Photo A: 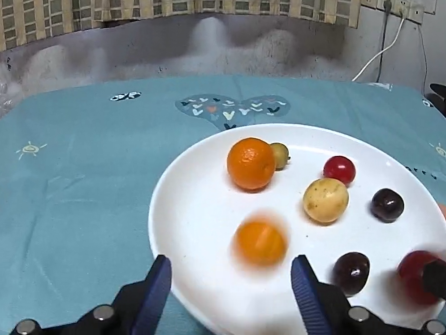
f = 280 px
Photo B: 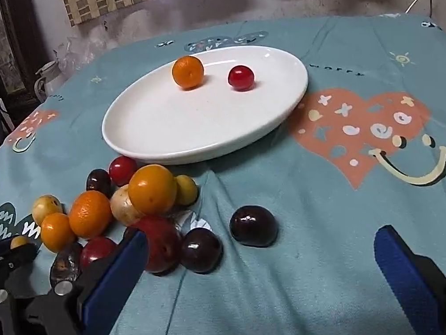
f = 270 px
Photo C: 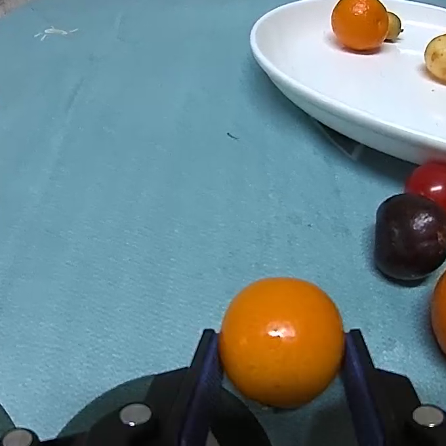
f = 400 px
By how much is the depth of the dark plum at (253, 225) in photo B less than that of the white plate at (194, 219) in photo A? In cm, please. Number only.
4.9
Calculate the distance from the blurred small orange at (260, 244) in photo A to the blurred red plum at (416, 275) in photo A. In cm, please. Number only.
11.0
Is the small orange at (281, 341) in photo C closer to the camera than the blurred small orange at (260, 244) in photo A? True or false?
true
